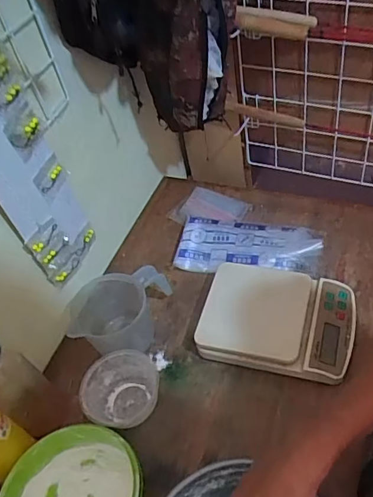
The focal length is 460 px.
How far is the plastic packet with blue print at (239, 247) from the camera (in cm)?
78.2
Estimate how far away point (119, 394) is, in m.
0.59
